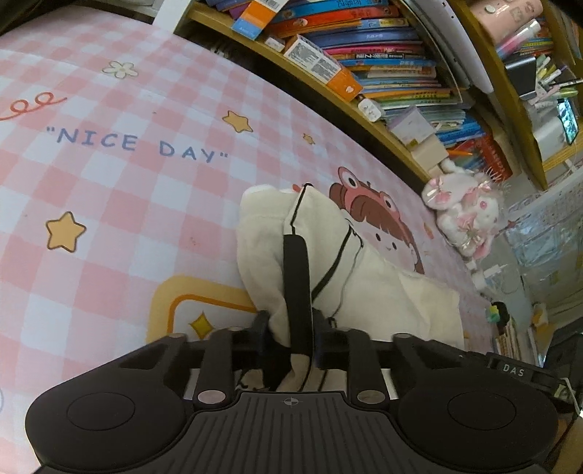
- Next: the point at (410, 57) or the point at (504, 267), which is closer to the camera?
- the point at (410, 57)
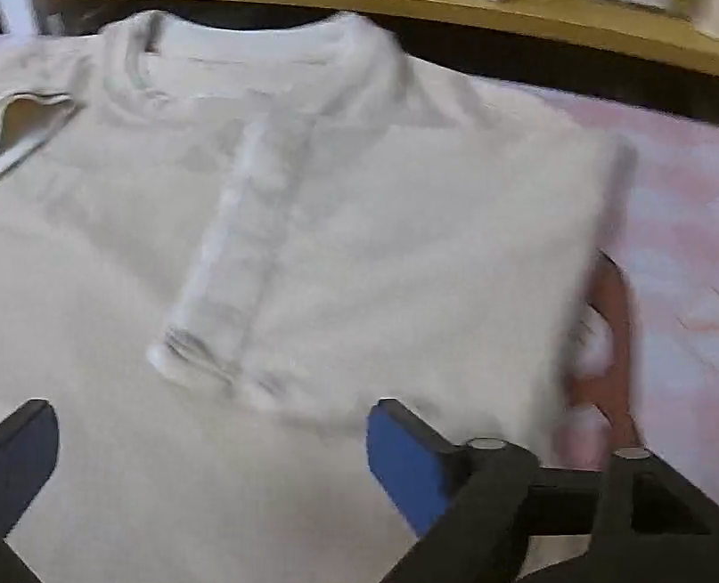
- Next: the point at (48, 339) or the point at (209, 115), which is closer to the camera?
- the point at (48, 339)
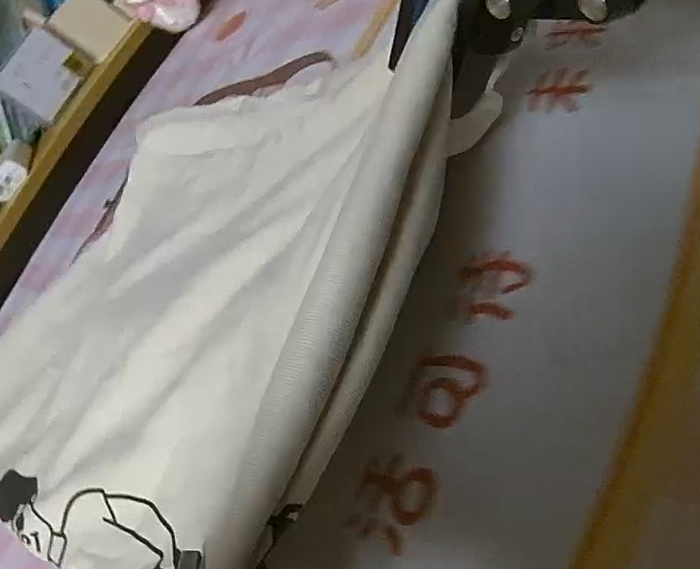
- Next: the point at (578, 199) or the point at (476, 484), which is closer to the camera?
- the point at (476, 484)
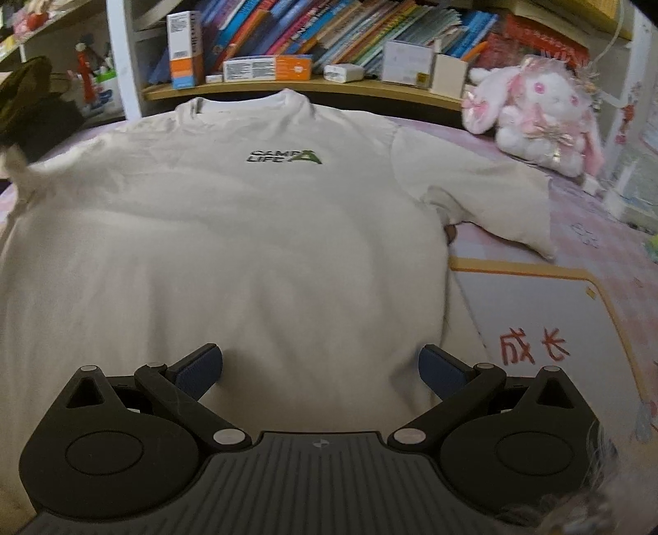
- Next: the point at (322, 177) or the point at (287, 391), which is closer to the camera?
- the point at (287, 391)
